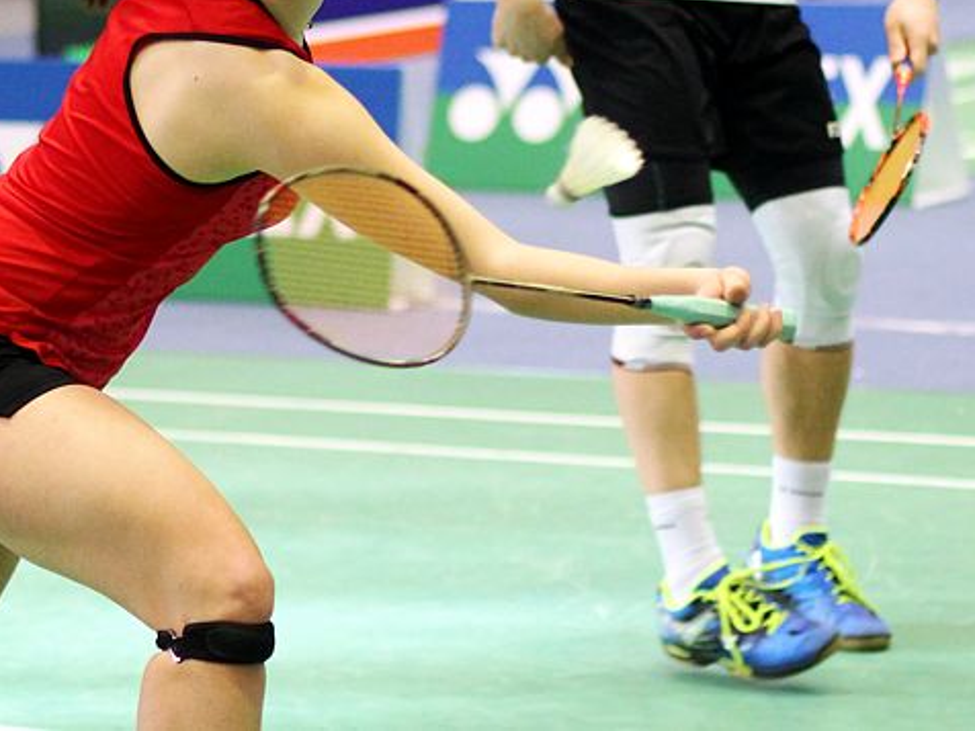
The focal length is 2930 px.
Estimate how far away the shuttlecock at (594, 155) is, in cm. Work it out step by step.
Opposite edges: (598, 116), (557, 204)
Actual size ≈ 13.3 cm
Size in pixels = √((598 − 557)² + (204 − 116)²) = 97 px
Depth = focal length × actual size / size in pixels = 2930 × 13.3 / 97 = 401.7 cm
